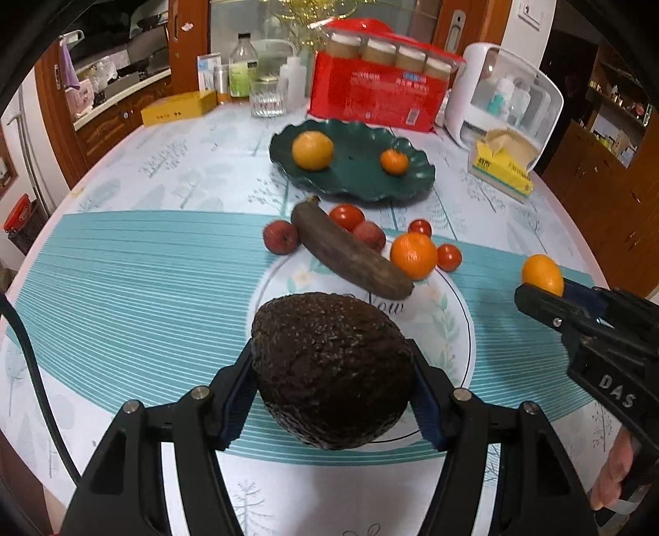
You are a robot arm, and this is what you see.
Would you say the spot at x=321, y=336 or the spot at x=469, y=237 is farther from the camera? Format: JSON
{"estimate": "spot at x=469, y=237"}

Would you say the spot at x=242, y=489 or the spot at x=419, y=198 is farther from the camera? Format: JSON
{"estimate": "spot at x=419, y=198"}

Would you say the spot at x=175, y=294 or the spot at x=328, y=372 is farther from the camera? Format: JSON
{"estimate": "spot at x=175, y=294"}

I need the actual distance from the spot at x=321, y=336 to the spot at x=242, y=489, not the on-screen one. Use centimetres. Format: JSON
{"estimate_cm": 14.1}

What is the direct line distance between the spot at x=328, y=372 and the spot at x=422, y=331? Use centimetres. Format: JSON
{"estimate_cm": 15.5}

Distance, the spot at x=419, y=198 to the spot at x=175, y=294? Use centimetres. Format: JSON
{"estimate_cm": 31.1}

